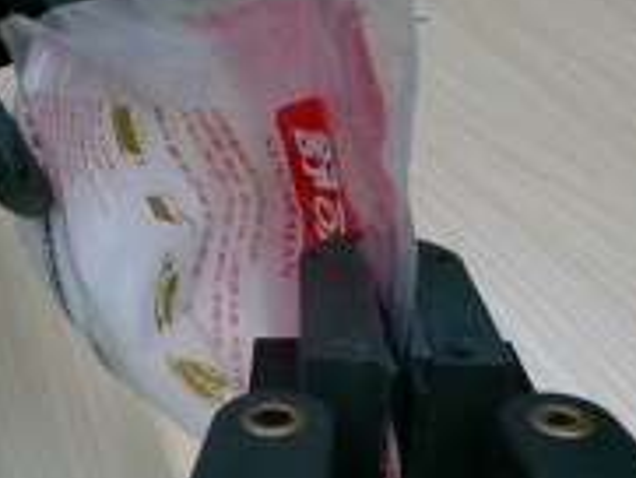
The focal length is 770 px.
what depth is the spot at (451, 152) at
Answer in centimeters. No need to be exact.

41 cm.

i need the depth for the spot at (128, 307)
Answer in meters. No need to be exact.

0.19 m.

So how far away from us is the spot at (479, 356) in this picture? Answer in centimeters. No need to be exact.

8 cm.

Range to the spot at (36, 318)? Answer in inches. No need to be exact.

14 in.

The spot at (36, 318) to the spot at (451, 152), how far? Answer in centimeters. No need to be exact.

23 cm.

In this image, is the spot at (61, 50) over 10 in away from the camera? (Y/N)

N.

